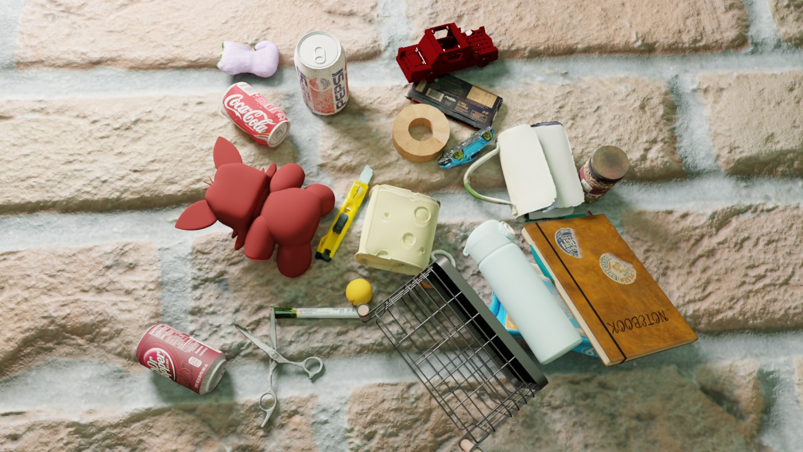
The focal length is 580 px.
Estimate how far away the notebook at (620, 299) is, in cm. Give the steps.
Opposite edges: (561, 219), (652, 353)
Real span ≈ 23.2 cm
Apparent span = √((652 - 561)² + (353 - 219)²) = 162 px
Distance = focal length · real span / apparent span = 580 · 23.2 / 162 = 83.1 cm
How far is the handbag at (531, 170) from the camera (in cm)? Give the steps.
Opposite edges: (463, 183), (580, 183)
Real span ≈ 18.6 cm
Apparent span = 580 - 463 = 117 px
Distance = focal length · real span / apparent span = 580 · 18.6 / 117 = 92.2 cm
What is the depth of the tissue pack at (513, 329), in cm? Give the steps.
Opposite edges: (493, 293), (597, 357)
Real span ≈ 18.3 cm
Apparent span = √((597 - 493)² + (357 - 293)²) = 122 px
Distance = focal length · real span / apparent span = 580 · 18.3 / 122 = 87.0 cm
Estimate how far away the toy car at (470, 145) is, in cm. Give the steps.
Opposite edges: (440, 167), (494, 130)
Real span ≈ 10.6 cm
Apparent span = √((494 - 440)² + (167 - 130)²) = 65 px
Distance = focal length · real span / apparent span = 580 · 10.6 / 65 = 94.6 cm
